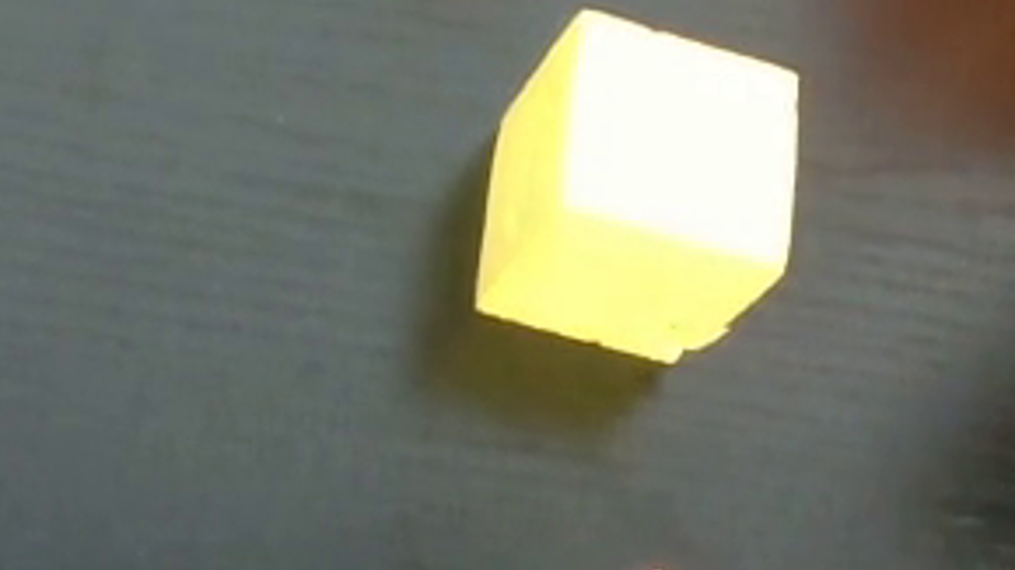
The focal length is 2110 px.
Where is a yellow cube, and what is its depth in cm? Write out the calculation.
Position in the image: (645, 162)
Edge pixels: (603, 342), (686, 39)
Span in the image = √((686 - 603)² + (342 - 39)²) = 314 px
Real span ≈ 5.0 cm
Depth = focal length × real span / span in the image = 2110 × 5.0 / 314 = 33.6 cm
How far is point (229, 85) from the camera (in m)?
0.354
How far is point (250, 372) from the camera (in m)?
0.329
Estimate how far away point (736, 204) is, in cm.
32.0
